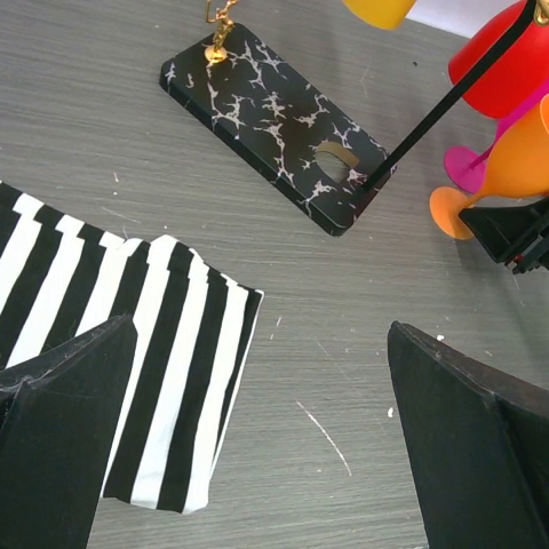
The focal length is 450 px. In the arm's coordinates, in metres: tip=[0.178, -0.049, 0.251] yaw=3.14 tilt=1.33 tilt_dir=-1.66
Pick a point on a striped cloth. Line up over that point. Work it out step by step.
Striped cloth: at (7, 277)
Where the gripper would land: (169, 415)
Error right in the image: about -0.135 m
Error up in the image: about 0.097 m
Image right, in the arm's axes = (cos(yaw), sin(yaw)) = (cos(3.14), sin(3.14)) = (-1.000, 0.002)
Image up, in the arm's axes = (-sin(yaw), cos(yaw)) = (-0.002, -1.000)
Move = error right * image right + error up * image up = -0.135 * (-1.000, 0.002) + 0.097 * (-0.002, -1.000) = (0.135, -0.097) m
New position = tip + move = (0.178, -0.049) + (0.135, -0.097) = (0.313, -0.146) m
Length of the move = sqrt(0.135^2 + (-0.097)^2) = 0.166 m
Already lined up (within 0.02 m)? 0.166 >= 0.02, so no
